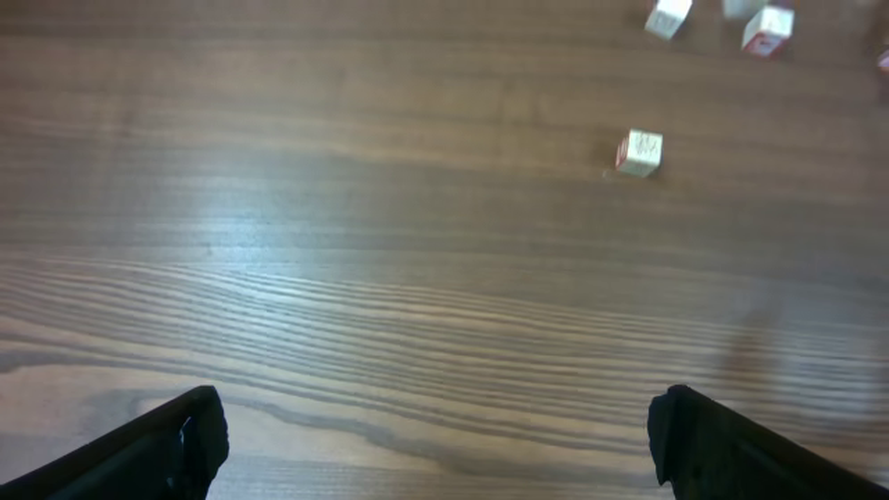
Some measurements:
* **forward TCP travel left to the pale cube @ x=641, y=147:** 335 mm
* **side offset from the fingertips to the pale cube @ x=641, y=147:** 176 mm to the right
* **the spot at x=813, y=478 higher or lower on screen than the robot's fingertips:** lower
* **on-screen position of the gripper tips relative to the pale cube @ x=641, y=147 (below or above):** below
